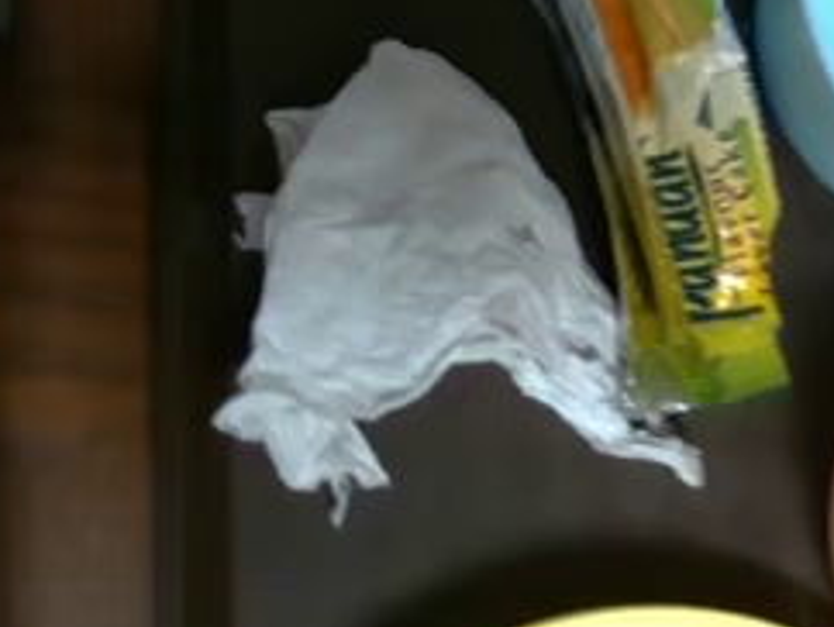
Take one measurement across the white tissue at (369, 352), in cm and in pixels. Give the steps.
Real size ≈ 8.3 cm
Endpoints: (223, 430), (576, 243)
Apparent size = √((576 - 223)² + (430 - 243)²) = 399 px
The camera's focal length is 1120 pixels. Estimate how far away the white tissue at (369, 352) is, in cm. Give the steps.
Distance from the camera = focal length × real size / apparent size = 1120 × 8.3 / 399 = 23.3 cm
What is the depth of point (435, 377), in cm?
22.6
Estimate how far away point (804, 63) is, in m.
0.23
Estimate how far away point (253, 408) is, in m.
0.21
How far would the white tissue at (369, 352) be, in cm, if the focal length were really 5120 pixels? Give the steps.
Distance from the camera = focal length × real size / apparent size = 5120 × 8.3 / 399 = 106.5 cm
